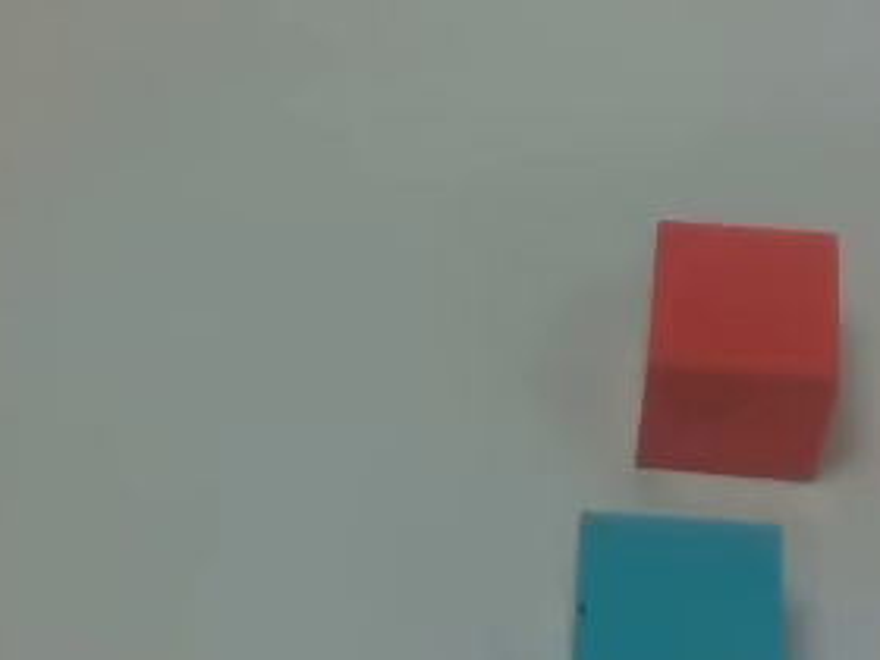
gripper aperture needed for the red block?
Answer: The red block: about 3.8cm.
How far is the red block from me, looking through this camera?
Answer: 38.5cm, roughly.
